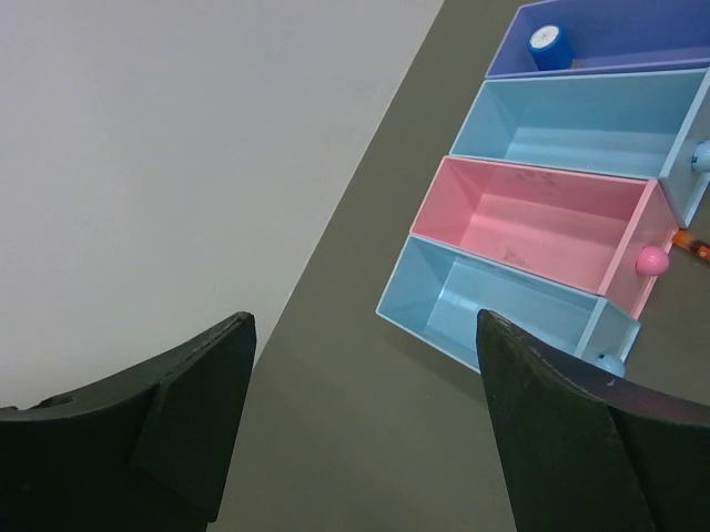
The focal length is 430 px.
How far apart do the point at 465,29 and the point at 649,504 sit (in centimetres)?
56.8

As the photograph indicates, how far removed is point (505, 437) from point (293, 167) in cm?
45.3

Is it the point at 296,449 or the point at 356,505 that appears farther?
the point at 296,449

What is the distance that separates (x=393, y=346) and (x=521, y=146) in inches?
8.97

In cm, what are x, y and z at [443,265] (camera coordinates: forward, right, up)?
(40.3, 7.7, 0.1)

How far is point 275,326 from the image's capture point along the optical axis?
0.58 metres

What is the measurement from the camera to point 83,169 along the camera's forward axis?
39.8 cm

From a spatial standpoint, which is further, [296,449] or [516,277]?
[296,449]

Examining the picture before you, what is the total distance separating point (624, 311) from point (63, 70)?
0.47 m

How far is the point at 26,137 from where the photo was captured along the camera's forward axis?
1.200 ft

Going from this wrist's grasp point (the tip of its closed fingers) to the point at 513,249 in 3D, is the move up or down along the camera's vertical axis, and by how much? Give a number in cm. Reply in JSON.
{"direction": "up", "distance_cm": 3.4}

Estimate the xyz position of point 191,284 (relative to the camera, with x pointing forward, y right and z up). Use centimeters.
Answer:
(49.5, -19.4, -2.0)

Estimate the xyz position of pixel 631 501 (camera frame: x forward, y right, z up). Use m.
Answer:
(0.063, 0.040, -0.035)

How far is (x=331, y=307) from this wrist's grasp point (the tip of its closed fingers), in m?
0.37

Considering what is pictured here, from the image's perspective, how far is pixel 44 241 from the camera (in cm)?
39.8

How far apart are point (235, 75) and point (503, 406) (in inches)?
17.35

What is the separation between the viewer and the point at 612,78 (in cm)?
29.2

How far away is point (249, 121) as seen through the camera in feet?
1.55

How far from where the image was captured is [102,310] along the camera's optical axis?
449 mm

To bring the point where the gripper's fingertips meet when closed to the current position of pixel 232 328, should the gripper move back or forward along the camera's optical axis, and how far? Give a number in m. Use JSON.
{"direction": "back", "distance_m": 0.022}

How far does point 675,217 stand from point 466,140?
166 millimetres

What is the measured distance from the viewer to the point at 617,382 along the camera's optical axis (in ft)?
0.28

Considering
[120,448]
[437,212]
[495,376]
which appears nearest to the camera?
[120,448]

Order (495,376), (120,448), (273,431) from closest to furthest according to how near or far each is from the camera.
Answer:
1. (120,448)
2. (495,376)
3. (273,431)

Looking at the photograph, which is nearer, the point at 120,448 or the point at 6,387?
the point at 120,448

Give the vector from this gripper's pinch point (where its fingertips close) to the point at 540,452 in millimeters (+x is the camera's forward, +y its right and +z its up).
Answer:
(-55, 38, -21)

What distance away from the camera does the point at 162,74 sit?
410mm
